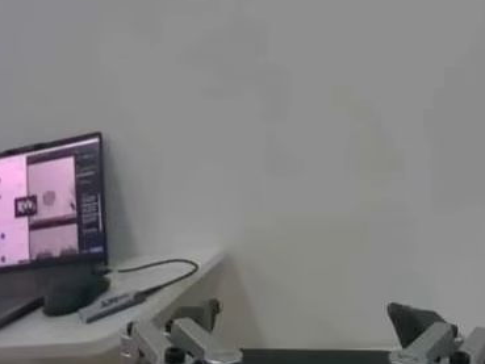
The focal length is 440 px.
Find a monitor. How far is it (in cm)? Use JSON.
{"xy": [28, 189], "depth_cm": 86.5}
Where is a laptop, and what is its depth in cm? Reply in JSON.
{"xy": [30, 243], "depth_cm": 84.8}
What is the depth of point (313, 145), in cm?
74.2
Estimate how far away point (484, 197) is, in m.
0.681
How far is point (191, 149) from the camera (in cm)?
80.2
